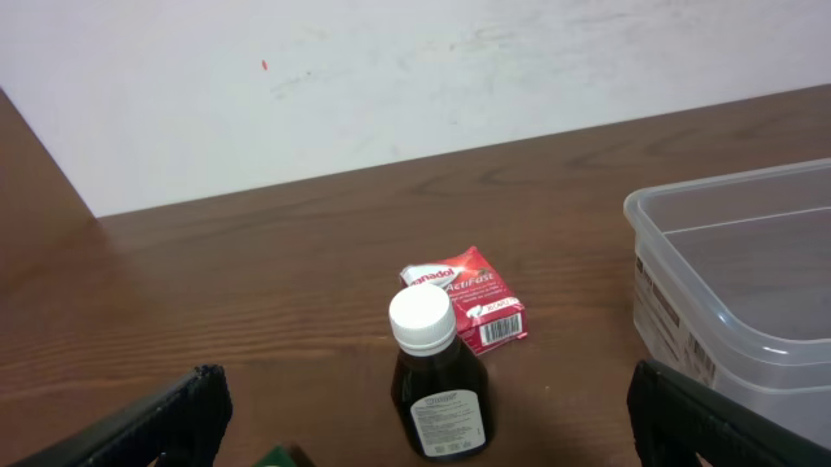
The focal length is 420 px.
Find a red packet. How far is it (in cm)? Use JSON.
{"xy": [488, 309], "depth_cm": 29.4}
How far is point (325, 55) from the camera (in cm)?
53.6
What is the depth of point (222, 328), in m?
0.383
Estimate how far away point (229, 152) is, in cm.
61.1
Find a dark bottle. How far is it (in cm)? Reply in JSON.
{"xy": [439, 382], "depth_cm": 20.7}
